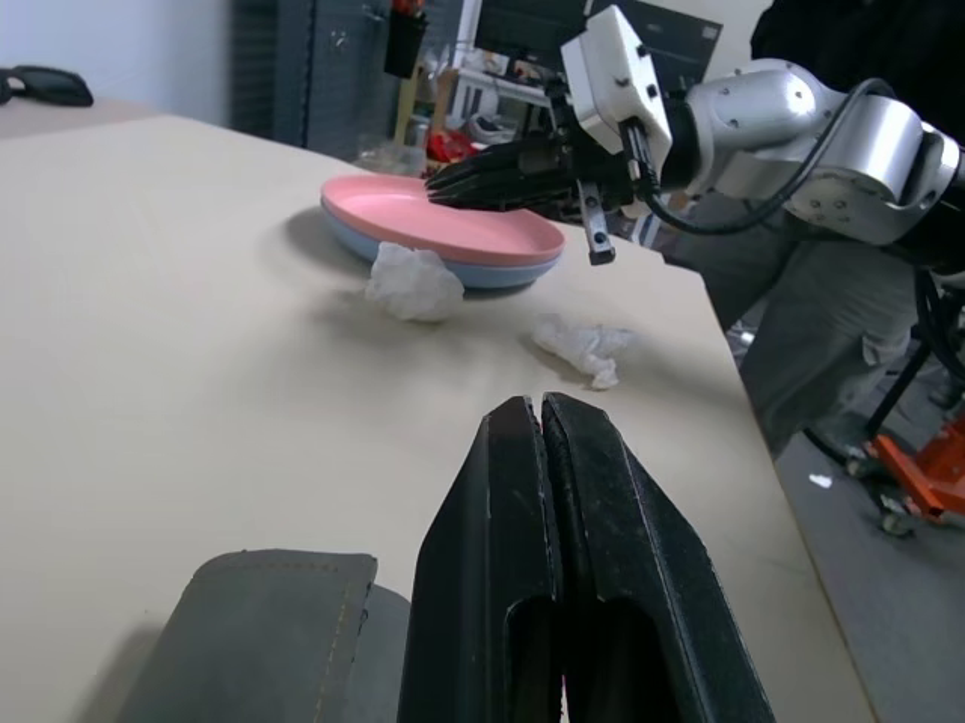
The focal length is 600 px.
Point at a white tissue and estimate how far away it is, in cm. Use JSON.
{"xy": [410, 285], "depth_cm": 35.6}
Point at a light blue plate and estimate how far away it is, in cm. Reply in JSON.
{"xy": [474, 274], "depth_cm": 40.9}
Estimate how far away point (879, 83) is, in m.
0.306
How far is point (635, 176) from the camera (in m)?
0.270
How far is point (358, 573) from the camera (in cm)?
15.5
